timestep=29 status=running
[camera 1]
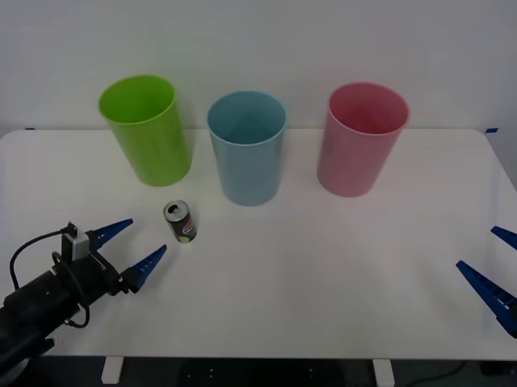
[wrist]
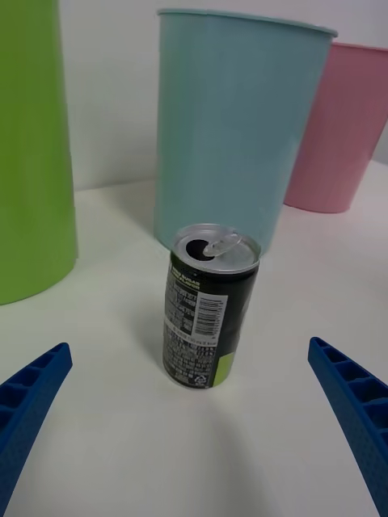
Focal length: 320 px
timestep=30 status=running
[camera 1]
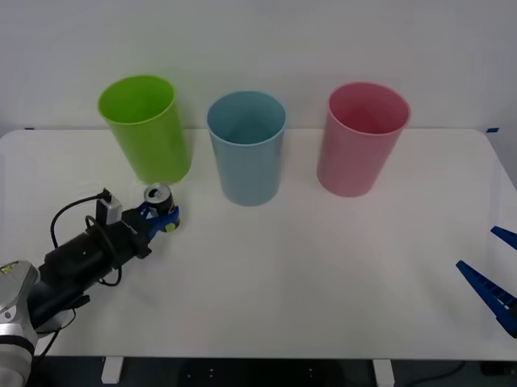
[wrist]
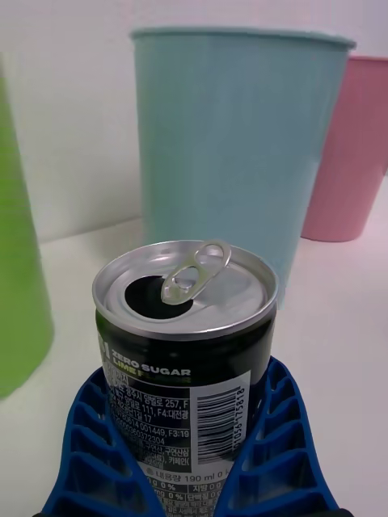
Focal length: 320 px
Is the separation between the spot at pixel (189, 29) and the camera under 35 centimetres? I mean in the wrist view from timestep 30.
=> yes
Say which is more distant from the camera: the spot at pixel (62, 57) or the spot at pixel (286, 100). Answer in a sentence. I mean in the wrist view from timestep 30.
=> Seen from the camera, of the spot at pixel (62, 57) and the spot at pixel (286, 100) the further one is the spot at pixel (62, 57).
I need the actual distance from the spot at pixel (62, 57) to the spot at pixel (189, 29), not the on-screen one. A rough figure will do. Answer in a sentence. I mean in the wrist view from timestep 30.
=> The estimated distance from the spot at pixel (189, 29) to the spot at pixel (62, 57) is 23 centimetres.
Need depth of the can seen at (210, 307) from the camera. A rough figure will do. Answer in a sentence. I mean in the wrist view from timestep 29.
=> In camera coordinates, the can seen at (210, 307) has a depth of 18 centimetres.
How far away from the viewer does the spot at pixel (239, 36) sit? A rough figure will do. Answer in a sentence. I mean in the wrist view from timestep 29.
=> The spot at pixel (239, 36) is at a depth of 23 centimetres.
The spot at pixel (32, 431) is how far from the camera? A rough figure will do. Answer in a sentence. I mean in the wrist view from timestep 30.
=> The spot at pixel (32, 431) appears at a camera distance of 20 centimetres.
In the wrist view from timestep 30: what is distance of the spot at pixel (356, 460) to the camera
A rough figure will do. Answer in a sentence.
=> Along the camera's viewing axis, the spot at pixel (356, 460) is 19 centimetres out.
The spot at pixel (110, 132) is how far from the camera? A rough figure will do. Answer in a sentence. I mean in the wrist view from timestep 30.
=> The distance between the camera and the spot at pixel (110, 132) comes out to 41 centimetres.
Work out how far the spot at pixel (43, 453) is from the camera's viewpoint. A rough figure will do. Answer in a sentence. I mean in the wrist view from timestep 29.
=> The distance between the lens and the spot at pixel (43, 453) is 17 centimetres.
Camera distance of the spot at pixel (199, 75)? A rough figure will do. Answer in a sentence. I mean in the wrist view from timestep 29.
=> The spot at pixel (199, 75) is at a depth of 25 centimetres.
